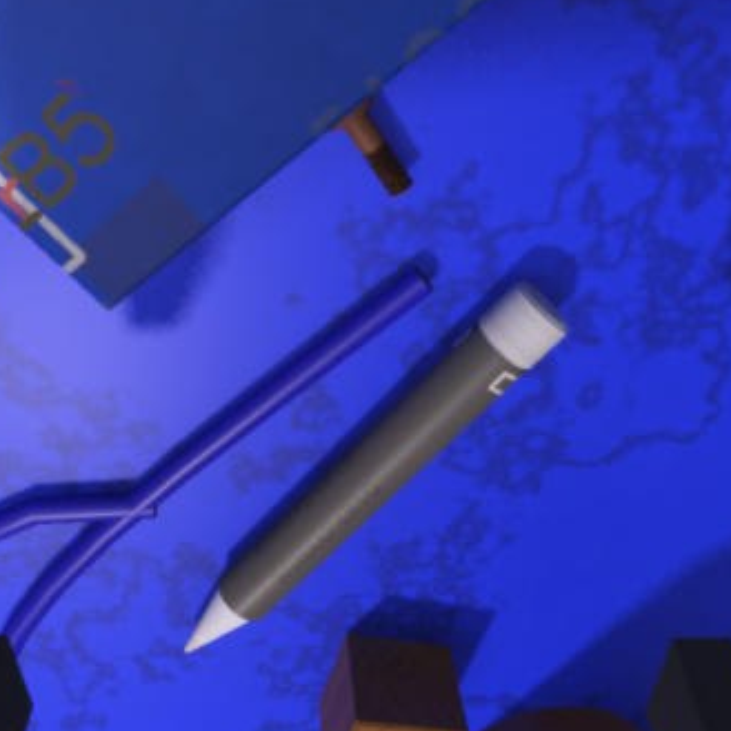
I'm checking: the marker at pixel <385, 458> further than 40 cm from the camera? no
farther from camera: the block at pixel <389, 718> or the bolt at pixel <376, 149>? the block
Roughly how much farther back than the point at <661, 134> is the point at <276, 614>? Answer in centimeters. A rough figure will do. ~5 cm
